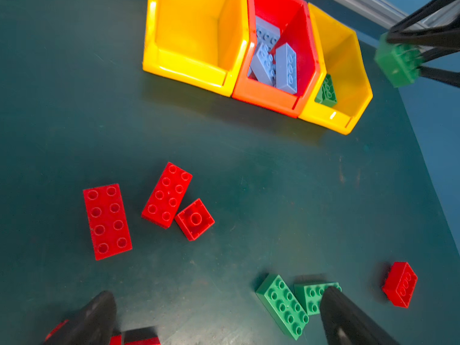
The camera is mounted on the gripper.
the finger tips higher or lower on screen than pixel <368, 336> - higher
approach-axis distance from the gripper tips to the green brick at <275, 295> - 0.09 metres
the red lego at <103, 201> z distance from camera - 0.20 metres
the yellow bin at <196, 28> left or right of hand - left
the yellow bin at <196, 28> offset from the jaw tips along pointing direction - 0.33 metres
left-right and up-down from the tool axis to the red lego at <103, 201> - 0.11 metres left, 0.02 metres down
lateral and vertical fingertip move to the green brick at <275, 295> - 0.07 metres right, 0.14 metres down
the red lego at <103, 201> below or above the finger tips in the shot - above
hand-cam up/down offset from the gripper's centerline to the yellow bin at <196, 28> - 0.14 metres up
